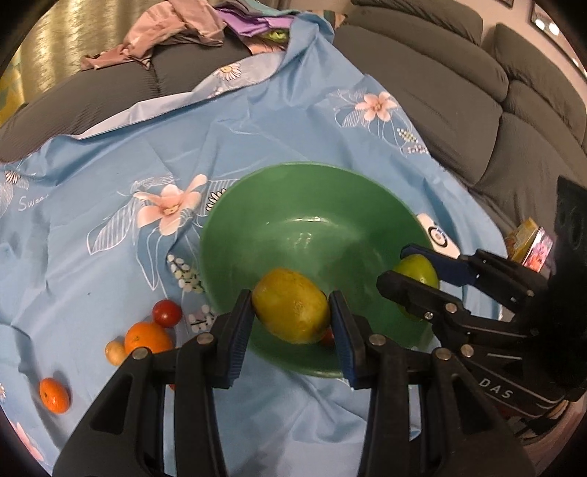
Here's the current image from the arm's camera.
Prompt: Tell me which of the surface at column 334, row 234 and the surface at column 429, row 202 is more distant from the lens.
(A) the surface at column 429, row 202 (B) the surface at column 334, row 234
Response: A

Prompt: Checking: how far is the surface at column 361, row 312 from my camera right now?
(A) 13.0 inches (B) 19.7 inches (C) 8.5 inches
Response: C

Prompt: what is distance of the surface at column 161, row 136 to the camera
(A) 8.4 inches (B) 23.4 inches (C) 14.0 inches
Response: C

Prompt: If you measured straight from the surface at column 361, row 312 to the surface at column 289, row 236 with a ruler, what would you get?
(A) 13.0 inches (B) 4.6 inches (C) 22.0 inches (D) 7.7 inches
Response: B

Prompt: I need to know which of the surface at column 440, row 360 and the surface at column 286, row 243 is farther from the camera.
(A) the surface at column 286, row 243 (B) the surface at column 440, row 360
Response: A

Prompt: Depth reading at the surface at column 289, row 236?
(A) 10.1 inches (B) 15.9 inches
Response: A

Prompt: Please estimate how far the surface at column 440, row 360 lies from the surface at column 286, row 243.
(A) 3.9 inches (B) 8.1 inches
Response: B

